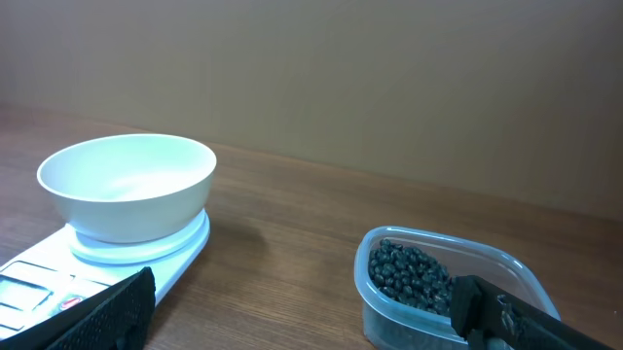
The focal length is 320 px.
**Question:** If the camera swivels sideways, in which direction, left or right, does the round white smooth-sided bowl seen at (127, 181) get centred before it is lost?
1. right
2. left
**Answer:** 2.

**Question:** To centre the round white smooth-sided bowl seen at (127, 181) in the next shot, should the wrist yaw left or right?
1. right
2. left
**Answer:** 2.

